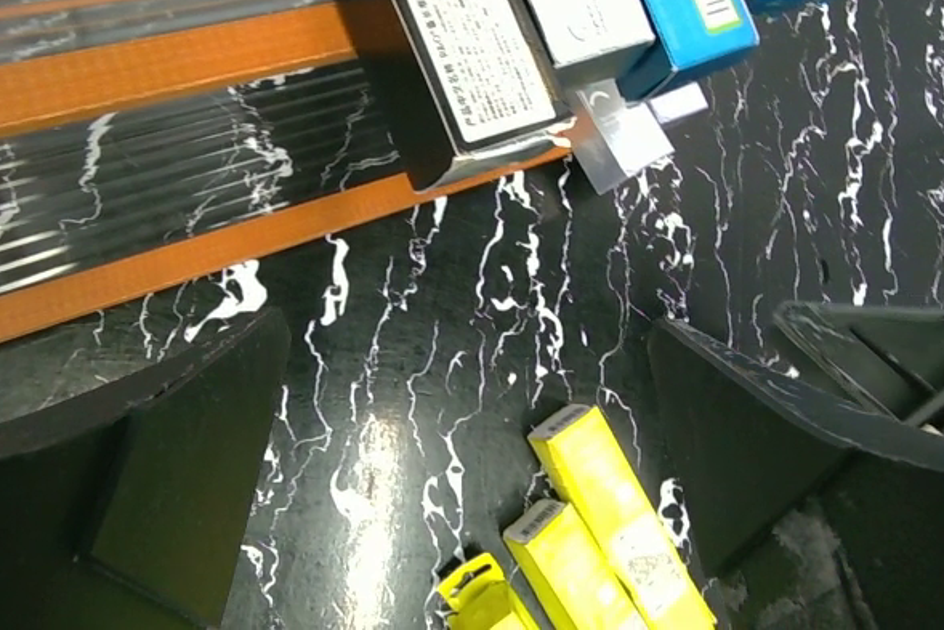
Which of the two, the yellow cartons located at (606, 526) or the orange rail located at (157, 56), is closer to the fingers of the gripper?
Answer:
The orange rail
In this picture, how far from the camera is the black carton located at (446, 21)?
Answer:
20.5 cm
What's the left-right separation from the fingertips to the black carton located at (446, 21)?
Answer:
1.0 cm left
